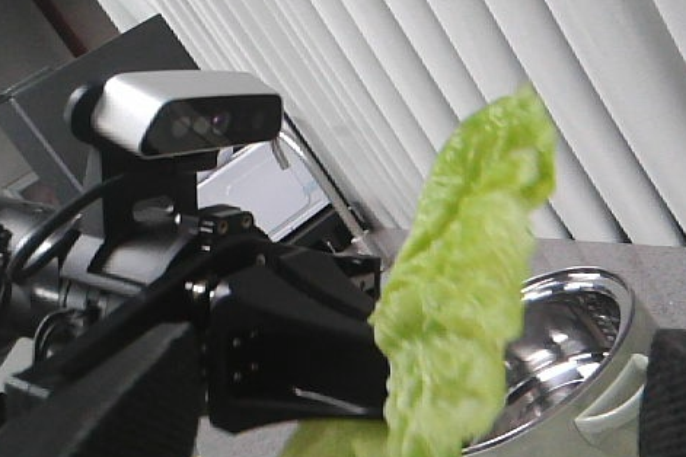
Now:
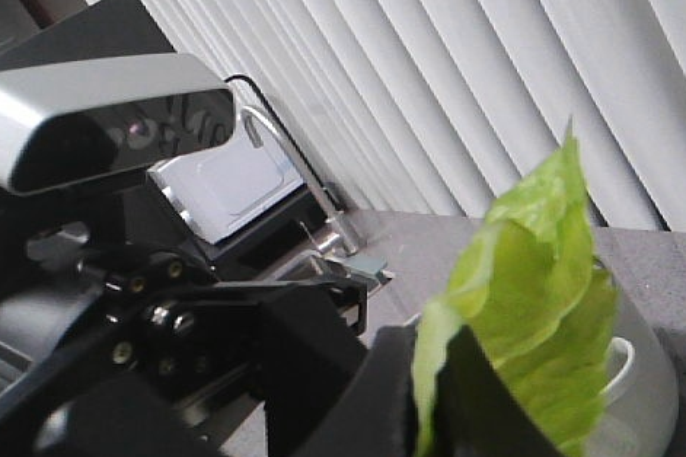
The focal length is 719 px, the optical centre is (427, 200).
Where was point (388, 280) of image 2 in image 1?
hidden
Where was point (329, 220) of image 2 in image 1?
[355, 240]
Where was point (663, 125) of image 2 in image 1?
[682, 143]
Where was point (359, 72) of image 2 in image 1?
[382, 94]
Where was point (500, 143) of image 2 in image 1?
hidden
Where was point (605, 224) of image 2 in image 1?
[628, 241]
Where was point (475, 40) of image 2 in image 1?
[495, 61]
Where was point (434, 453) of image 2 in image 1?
on the gripper
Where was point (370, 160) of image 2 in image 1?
[395, 180]
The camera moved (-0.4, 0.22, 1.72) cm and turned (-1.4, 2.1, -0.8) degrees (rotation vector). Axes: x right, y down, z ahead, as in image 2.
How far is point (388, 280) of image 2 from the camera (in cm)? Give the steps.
Match in image 1: hidden, so can't triangulate
Depth by eye ≈ 133.2 cm
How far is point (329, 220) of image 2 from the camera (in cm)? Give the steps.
Match in image 1: (355, 240)
Lens distortion: small
Corrected for the turn = (355, 240) rotated by (1.4, -2.1, 0.8) degrees = (328, 221)
Parallax in x = 328 − 329 = -1 px, too small to triangulate
Depth by eye ≈ 162.4 cm
